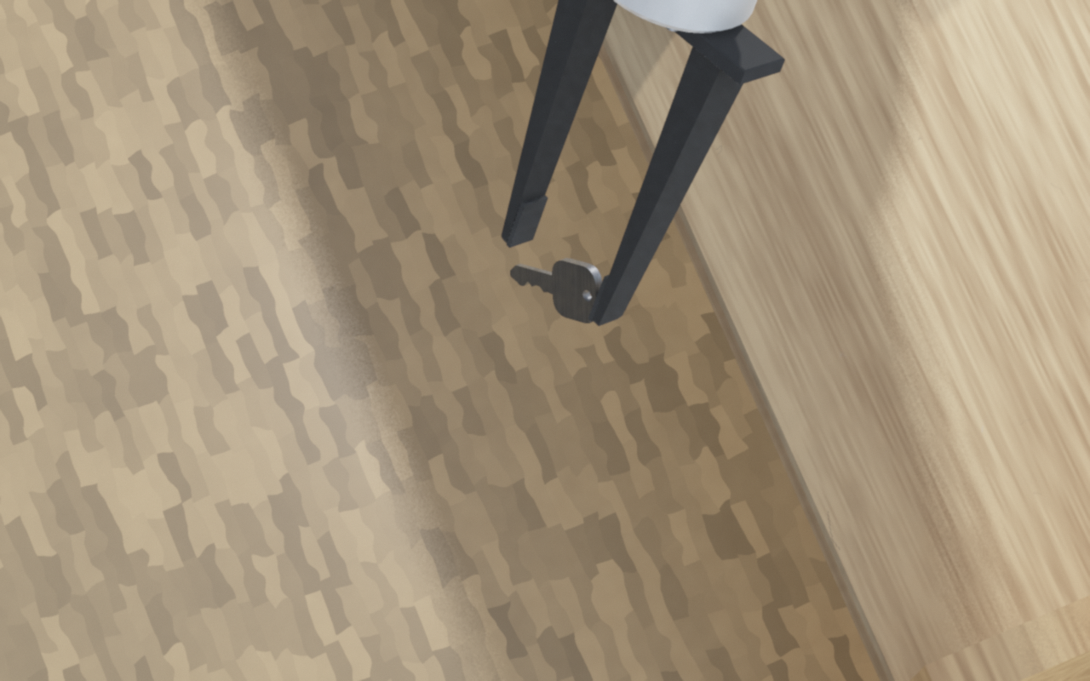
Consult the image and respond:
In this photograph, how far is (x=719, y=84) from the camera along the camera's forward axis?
0.931 meters

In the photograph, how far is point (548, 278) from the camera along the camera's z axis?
102.0 cm

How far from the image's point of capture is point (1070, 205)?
134.0cm

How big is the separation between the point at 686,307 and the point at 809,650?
261 millimetres

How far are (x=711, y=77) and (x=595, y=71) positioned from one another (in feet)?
3.856

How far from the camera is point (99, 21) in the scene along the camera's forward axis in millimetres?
2108

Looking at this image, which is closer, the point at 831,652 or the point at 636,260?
the point at 636,260

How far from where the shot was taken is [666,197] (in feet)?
3.162

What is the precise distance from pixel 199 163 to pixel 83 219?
0.094 m

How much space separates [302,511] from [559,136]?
1051 mm

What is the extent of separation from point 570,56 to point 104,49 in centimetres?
118.4

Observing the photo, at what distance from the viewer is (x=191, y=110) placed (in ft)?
6.863

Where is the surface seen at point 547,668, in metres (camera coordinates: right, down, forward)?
(0.002, 0.229, 1.992)

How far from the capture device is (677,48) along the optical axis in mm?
1359

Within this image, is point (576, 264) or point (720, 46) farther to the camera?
point (576, 264)

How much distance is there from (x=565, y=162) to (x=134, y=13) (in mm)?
339

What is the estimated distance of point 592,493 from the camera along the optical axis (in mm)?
2022

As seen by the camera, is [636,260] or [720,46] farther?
[636,260]

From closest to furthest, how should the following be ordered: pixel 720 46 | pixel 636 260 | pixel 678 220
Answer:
1. pixel 720 46
2. pixel 636 260
3. pixel 678 220

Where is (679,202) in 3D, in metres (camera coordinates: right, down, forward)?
(0.046, -0.047, 0.974)

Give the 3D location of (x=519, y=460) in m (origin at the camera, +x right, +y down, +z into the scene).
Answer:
(-0.018, 0.085, 2.028)

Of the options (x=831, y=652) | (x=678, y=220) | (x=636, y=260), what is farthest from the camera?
(x=831, y=652)

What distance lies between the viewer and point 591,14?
0.965m
